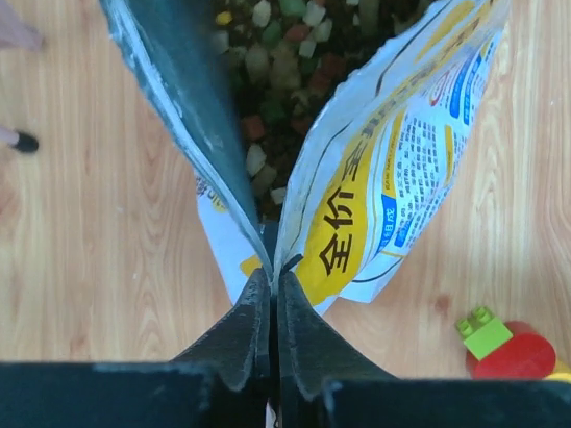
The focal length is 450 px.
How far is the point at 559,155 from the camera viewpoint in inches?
13.77

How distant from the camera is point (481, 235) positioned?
0.364 metres

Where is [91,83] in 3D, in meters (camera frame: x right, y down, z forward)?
(-0.184, -0.123, 0.425)

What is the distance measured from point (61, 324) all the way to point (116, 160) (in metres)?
0.176

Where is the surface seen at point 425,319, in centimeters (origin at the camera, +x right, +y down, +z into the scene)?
(11.7, 8.8, 37.6)

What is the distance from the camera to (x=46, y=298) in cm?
44.9

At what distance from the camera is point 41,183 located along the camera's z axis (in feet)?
1.449

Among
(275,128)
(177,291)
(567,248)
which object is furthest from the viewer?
(177,291)

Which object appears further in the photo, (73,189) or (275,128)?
(73,189)

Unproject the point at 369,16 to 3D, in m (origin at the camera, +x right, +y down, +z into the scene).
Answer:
(0.049, -0.115, 0.265)

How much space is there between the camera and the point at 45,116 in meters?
0.436

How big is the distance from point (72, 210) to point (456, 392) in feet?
1.512

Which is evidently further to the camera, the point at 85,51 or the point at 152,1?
the point at 85,51

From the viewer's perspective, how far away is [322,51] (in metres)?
0.273

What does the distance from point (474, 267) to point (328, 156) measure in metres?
0.266

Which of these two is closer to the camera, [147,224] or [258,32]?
[258,32]

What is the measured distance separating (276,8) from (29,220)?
1.092ft

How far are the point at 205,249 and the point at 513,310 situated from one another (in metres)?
0.266

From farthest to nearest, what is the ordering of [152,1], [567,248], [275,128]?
[567,248] > [275,128] > [152,1]

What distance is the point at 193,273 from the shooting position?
1.363 ft

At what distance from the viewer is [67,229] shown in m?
0.439

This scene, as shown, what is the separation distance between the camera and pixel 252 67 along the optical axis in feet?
0.901

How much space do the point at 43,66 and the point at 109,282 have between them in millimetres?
220
